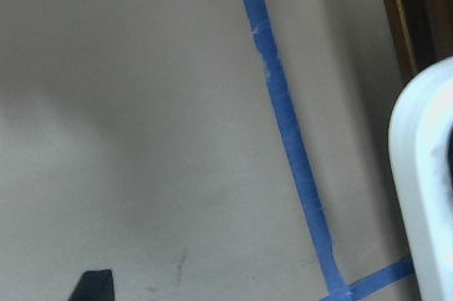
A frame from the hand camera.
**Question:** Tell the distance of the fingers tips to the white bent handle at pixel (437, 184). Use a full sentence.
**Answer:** From the fingertips, the distance to the white bent handle at pixel (437, 184) comes to 0.049 m.

